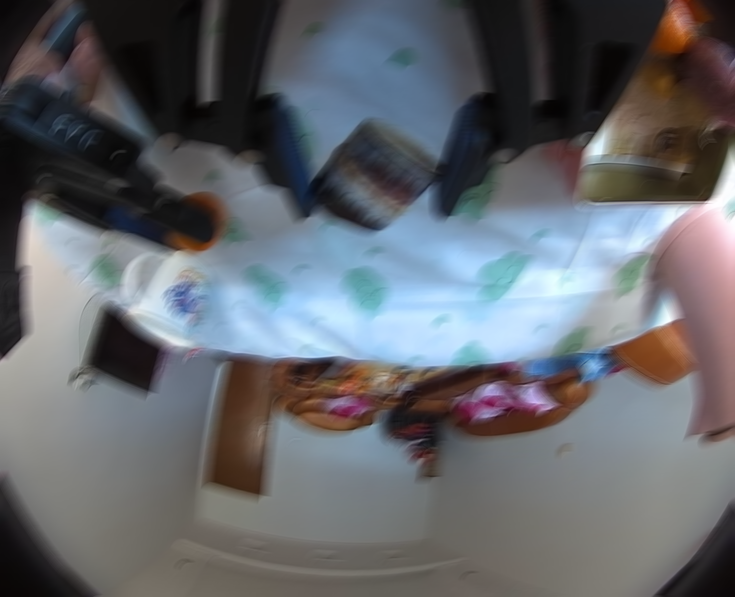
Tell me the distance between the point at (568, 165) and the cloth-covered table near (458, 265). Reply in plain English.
Around 15.1 cm, point to point.

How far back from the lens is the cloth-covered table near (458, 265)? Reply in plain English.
The camera is 25.8 cm from the cloth-covered table near (458, 265).

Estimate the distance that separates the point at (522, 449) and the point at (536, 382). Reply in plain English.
About 124.3 cm apart.

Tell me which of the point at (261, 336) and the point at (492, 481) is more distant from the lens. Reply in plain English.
It's the point at (492, 481).

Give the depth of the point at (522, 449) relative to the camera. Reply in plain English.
Estimated at 237.8 cm.

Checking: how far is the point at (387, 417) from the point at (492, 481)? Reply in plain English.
My estimate is 185.4 cm.

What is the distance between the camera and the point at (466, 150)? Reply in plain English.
I'd say 7.6 cm.

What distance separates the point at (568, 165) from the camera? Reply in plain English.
I'd estimate 11.7 cm.

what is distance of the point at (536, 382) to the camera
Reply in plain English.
Depth: 183.5 cm.

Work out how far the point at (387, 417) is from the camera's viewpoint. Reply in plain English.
389.0 cm or so.

